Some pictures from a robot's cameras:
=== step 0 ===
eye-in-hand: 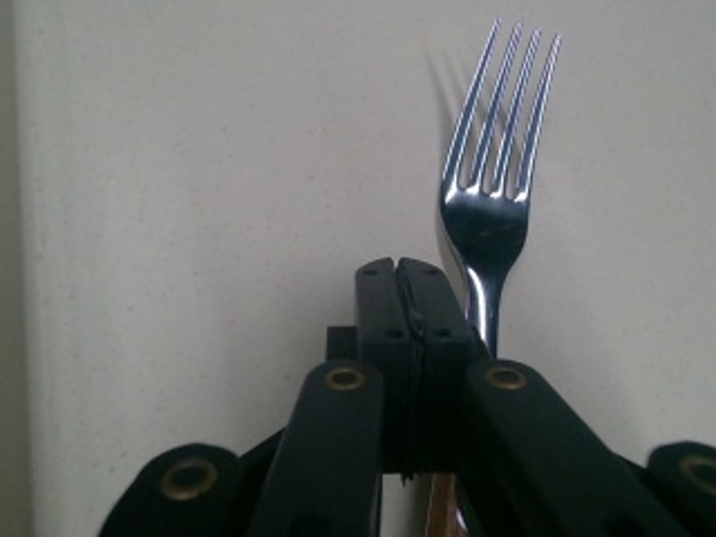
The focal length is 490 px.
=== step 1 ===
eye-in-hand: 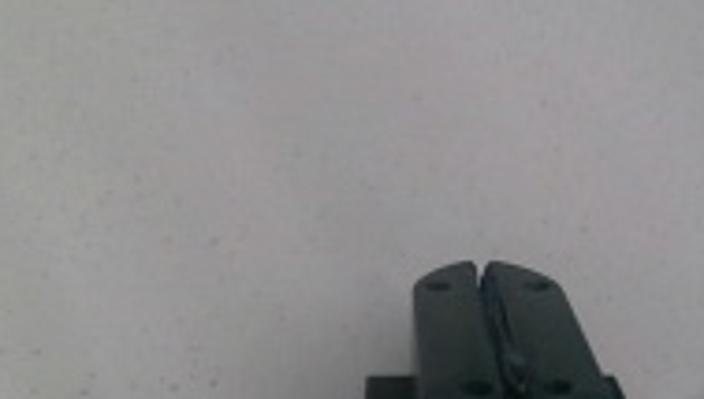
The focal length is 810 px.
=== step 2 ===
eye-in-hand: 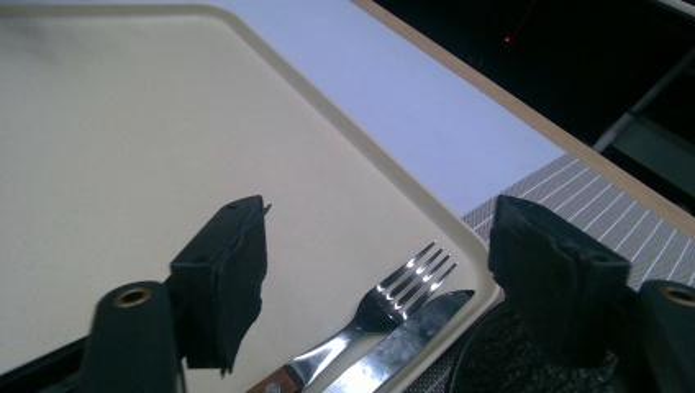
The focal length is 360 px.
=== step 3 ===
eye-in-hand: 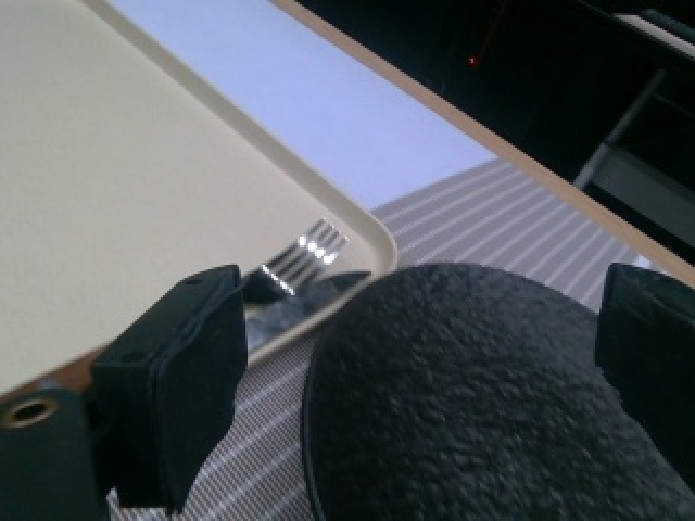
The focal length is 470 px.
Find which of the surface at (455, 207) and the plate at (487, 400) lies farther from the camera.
The surface at (455, 207).
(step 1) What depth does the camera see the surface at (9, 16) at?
It's 13.4 cm away.
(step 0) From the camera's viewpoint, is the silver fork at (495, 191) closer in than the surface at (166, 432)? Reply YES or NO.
NO
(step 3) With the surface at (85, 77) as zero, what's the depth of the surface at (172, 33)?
The surface at (172, 33) is 9.5 cm farther back.
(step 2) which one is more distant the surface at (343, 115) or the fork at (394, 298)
The surface at (343, 115) lies farther out.
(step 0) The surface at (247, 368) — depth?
Depth: 10.7 cm.
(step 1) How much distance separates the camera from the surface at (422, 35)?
Approximately 14.1 cm.
